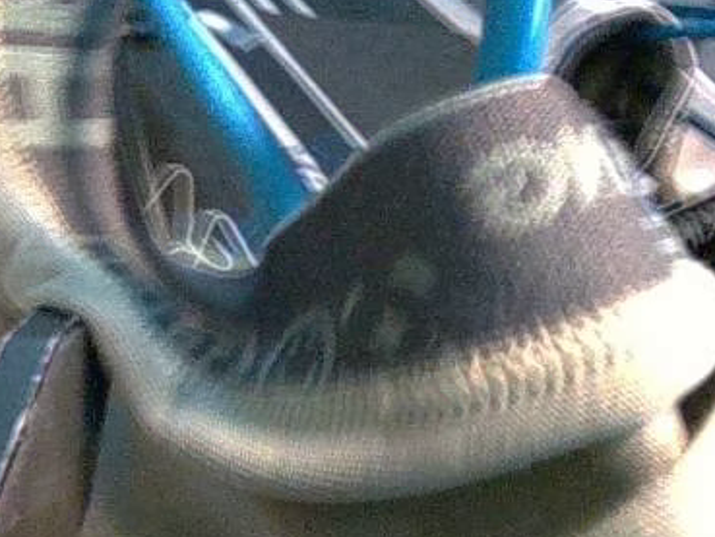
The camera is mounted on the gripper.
Input: Pixel (x=53, y=70) to pixel (x=634, y=479), how far in cm?
Output: ~8.8 cm
Input: need distance pixel (x=258, y=516) to pixel (x=37, y=249)
I need it in cm.
Output: ~4.2 cm
Input: Say the depth of pixel (x=634, y=479). I need it in cm.
Output: ~6.7 cm
Input: From this vantage point, how far off is pixel (x=37, y=249) in cm?
Output: ~9.4 cm
